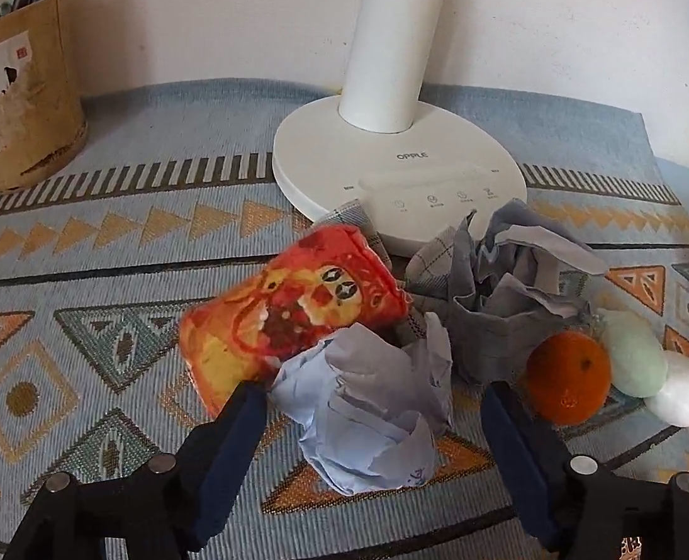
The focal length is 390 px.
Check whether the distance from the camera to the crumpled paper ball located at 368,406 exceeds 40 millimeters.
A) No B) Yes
B
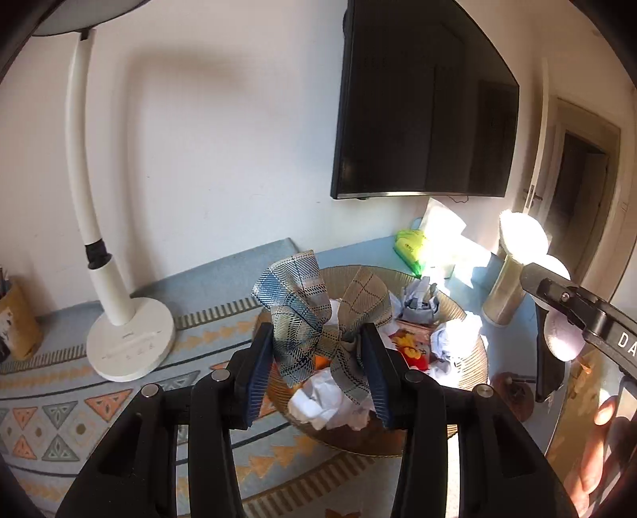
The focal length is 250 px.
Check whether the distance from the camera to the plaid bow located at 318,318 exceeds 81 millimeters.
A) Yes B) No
A
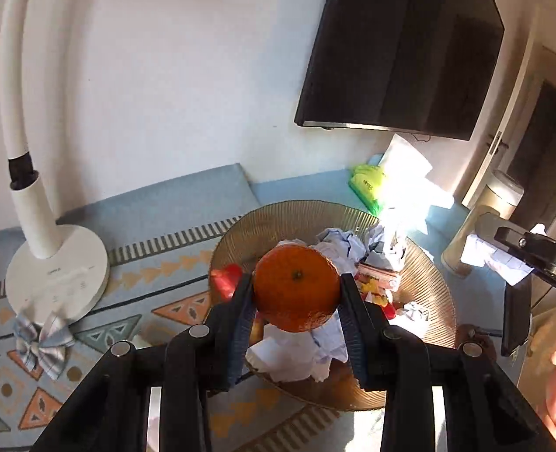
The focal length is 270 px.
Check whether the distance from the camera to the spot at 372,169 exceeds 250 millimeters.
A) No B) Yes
B
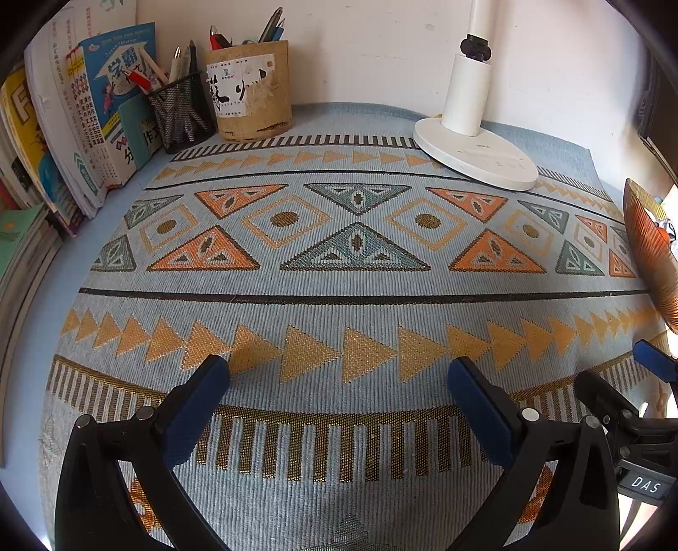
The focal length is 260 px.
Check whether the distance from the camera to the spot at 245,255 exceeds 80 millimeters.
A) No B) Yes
B
